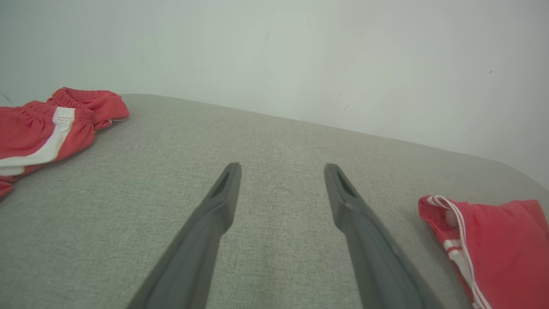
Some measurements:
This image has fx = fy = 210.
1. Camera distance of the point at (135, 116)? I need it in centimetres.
approximately 33.4 cm
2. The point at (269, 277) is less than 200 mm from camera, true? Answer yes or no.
yes
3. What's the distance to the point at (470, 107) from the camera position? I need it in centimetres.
approximately 63.4 cm
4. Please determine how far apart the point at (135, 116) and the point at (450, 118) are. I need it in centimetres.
approximately 84.5 cm
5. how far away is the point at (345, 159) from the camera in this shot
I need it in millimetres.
approximately 326 mm
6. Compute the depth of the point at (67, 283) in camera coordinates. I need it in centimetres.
approximately 14.0 cm
